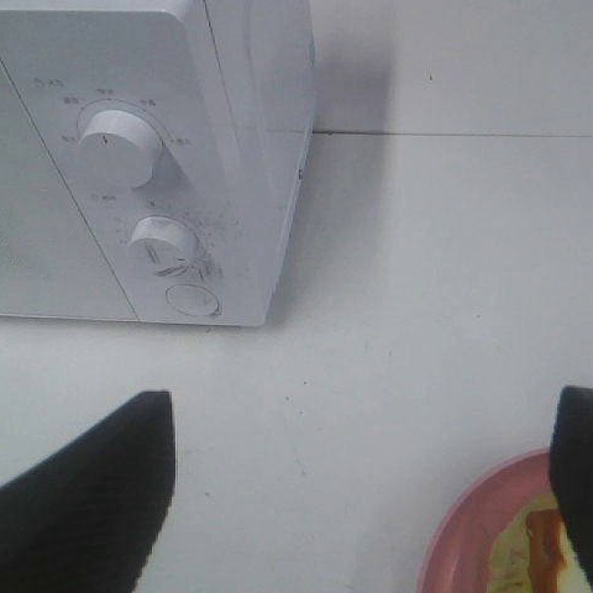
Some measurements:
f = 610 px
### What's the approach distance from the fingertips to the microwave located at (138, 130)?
About 20.8 centimeters

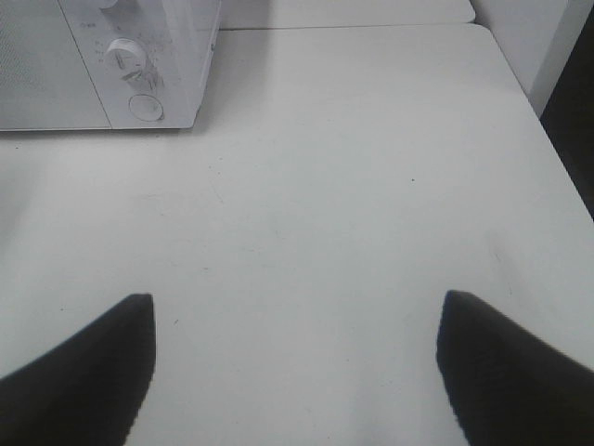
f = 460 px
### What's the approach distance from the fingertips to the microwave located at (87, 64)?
About 38.5 centimeters

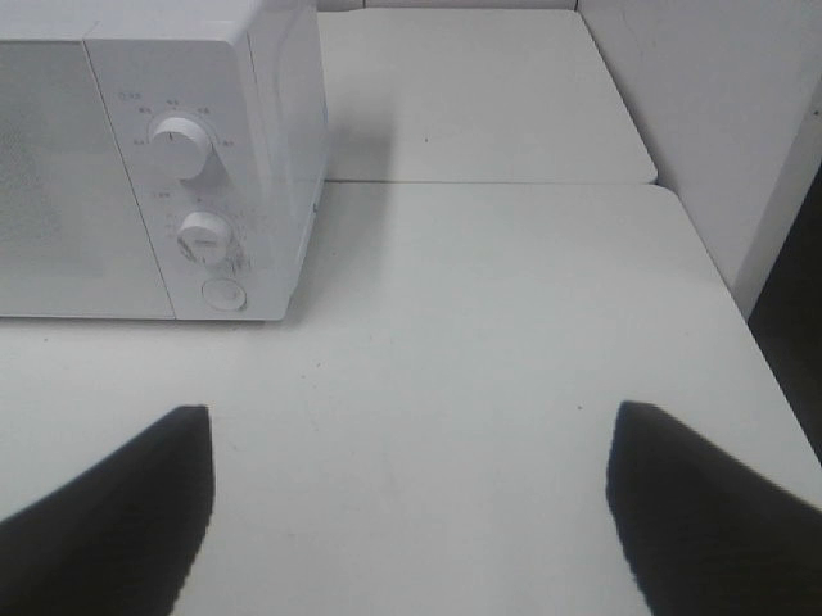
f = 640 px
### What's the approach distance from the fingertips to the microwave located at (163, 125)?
About 32.8 centimeters

